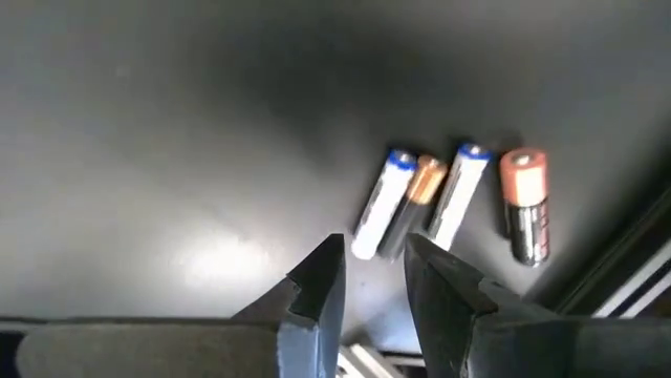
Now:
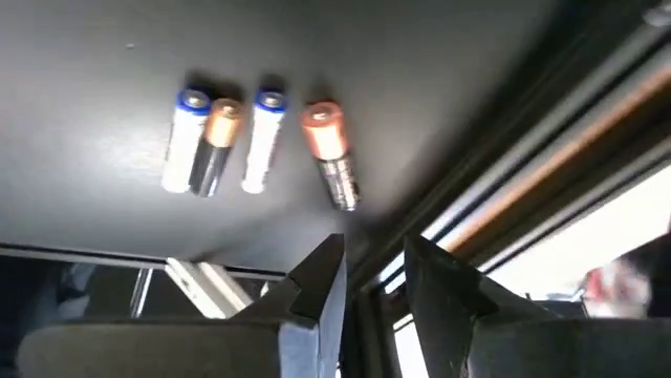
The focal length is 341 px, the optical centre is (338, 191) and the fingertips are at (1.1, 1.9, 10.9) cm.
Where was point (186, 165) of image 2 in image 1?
[380, 227]
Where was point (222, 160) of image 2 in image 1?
[418, 218]
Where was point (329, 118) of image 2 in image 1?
[533, 161]
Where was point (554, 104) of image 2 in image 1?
out of view
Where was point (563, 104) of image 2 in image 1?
out of view
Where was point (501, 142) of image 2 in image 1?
out of view
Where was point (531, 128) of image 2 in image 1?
out of view
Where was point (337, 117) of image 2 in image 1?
[542, 159]
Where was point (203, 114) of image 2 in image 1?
[411, 171]
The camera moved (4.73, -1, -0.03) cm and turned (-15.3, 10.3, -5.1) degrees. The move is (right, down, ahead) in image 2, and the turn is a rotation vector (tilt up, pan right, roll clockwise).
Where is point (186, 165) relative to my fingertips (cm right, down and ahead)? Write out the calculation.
Match in image 1: (380, 227)
Lens distortion: small
Without the rotation = (380, 227) rotated by (15.3, -10.3, 5.1) degrees = (319, 136)
Disparity in x = 319 − 186 = 133 px
Pixels from centre = 319 − 338 = -19 px
Depth = (focal length × move right − pixels from centre × move ahead) / disparity = (341 × 4.73 − (-19) × (-0.03)) / 133 = (1612.93 − 0.57) / 133 = 1612.36 / 133 = 12.1 cm
Right of the camera = (x − centre x) × depth / focal length = (186 − 338) × 12.1 / 341 = -5.4 cm
Down from the camera = (y − centre y) × depth / focal length = (165 − 191) × 12.1 / 341 = -0.9 cm
From the fingertips = (right, down, depth) − fingertips = (-5.4, -0.9, 12.1) − (1.1, 1.9, 10.9) = (-6.5, -2.8, 1.2) cm
Would closing now pinch that exact spot? no
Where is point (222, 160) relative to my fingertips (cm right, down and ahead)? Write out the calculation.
Match in image 1: (418, 218)
Lens distortion: small
Without the rotation = (418, 218) rotated by (15.3, -10.3, 5.1) degrees = (357, 131)
Disparity in x = 357 − 222 = 135 px
Pixels from centre = 357 − 338 = 19 px
Depth = (focal length × move right − pixels from centre × move ahead) / disparity = (341 × 4.73 − 19 × (-0.03)) / 135 = (1612.93 − (-0.57)) / 135 = 1613.5 / 135 = 12.0 cm
Right of the camera = (x − centre x) × depth / focal length = (222 − 338) × 12.0 / 341 = -4.1 cm
Down from the camera = (y − centre y) × depth / focal length = (160 − 191) × 12.0 / 341 = -1.1 cm
From the fingertips = (right, down, depth) − fingertips = (-4.1, -1.1, 12.0) − (1.1, 1.9, 10.9) = (-5.2, -3.0, 1.1) cm
Would closing now pinch that exact spot? no
